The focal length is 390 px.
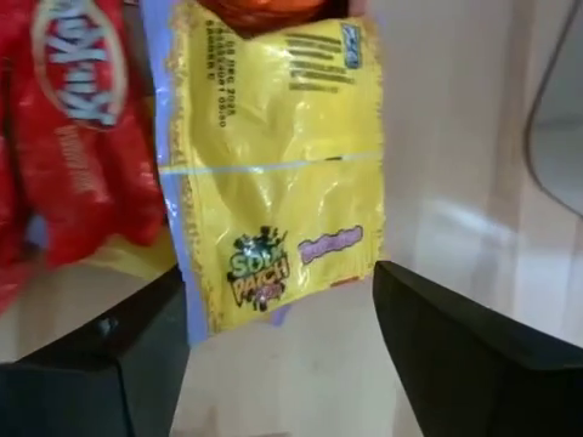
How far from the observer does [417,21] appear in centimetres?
14.5

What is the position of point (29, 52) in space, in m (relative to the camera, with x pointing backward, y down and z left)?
(-0.085, -0.038, 0.060)

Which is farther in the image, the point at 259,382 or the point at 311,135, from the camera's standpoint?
the point at 259,382

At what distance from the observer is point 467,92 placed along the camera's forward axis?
6.19 inches

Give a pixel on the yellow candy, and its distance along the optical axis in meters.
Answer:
(278, 170), 0.101 meters

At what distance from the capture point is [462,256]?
0.164 meters

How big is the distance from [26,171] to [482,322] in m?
0.102

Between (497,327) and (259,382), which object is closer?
(497,327)

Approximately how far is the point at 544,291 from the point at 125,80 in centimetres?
19.1

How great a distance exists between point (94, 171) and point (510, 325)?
0.092 metres

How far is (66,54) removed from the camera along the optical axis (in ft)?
0.285

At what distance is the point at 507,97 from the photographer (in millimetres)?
166

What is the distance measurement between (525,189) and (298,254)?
11.8 centimetres

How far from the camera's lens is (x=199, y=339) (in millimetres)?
96

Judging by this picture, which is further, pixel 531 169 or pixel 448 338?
pixel 531 169

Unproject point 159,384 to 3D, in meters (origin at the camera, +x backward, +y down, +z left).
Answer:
(-0.075, 0.032, 0.026)

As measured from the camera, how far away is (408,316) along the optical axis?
96 mm

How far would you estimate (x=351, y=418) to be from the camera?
14.9cm
